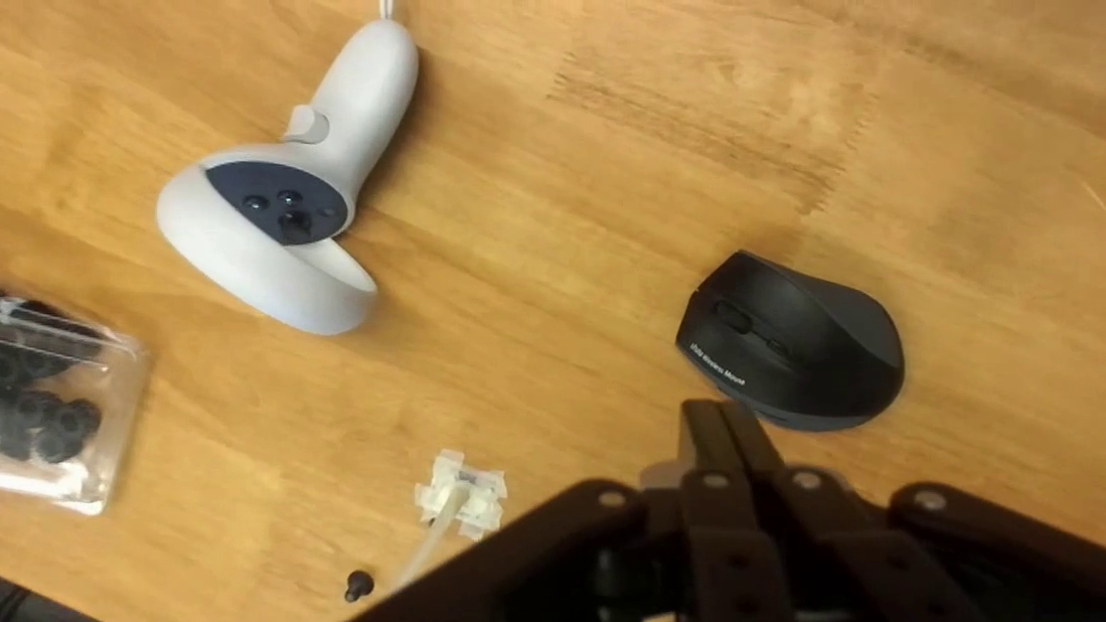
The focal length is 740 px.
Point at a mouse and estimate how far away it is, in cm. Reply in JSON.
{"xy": [792, 347], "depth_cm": 31.8}
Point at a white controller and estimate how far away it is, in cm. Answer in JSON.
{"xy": [283, 195], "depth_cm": 32.5}
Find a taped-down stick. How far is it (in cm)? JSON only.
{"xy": [440, 523], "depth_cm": 36.5}
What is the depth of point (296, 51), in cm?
34.7
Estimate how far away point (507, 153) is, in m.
0.347
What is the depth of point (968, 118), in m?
0.319
